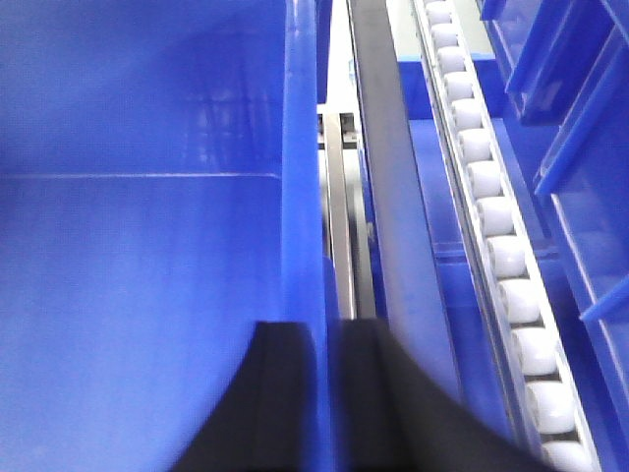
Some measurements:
The rollers at pixel <491, 216> are how far from the camera?
Answer:
383 mm
How far does the bin at pixel <147, 246> lie from the point of view of this shot?
Answer:
343 mm
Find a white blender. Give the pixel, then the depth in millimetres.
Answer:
not in the image
